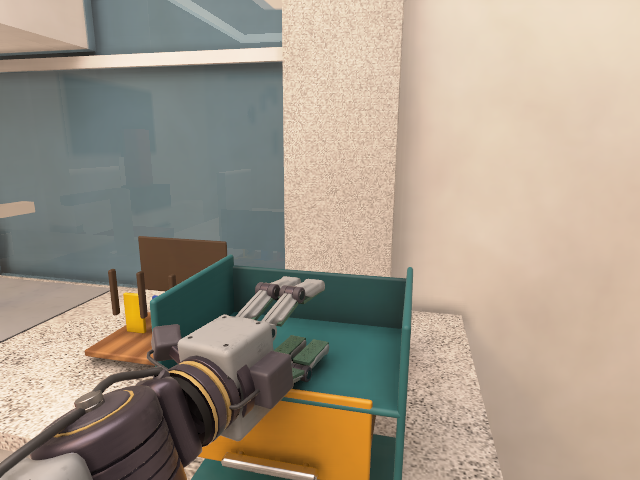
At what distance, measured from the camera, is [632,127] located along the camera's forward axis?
0.90 meters

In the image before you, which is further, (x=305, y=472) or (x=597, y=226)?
(x=597, y=226)

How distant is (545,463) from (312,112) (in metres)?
1.10

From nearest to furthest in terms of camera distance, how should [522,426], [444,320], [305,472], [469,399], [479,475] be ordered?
[305,472], [479,475], [469,399], [444,320], [522,426]

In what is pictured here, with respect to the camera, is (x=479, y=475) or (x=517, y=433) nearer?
(x=479, y=475)

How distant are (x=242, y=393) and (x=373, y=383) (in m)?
0.16

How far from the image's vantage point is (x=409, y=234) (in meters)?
1.06

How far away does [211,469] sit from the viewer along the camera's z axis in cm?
53.7

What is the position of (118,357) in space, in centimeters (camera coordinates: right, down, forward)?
(-38.7, 22.6, 79.5)

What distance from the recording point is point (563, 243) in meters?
0.98

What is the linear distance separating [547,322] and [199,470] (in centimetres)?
87.8

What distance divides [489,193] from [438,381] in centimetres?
47.7

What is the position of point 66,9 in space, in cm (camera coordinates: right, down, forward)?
(-63.4, -57.7, 103.5)

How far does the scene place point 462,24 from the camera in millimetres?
928

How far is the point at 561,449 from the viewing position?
1.09 meters

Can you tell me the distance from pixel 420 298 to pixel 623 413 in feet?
1.87

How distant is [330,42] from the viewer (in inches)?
35.25

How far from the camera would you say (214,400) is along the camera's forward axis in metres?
0.30

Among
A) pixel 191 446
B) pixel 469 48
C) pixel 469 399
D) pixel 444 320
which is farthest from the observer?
pixel 444 320

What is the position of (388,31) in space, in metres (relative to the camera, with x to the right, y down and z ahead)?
(0.143, -0.436, 0.865)

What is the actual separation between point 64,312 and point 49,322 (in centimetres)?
5.9

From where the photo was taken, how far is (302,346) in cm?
47.2
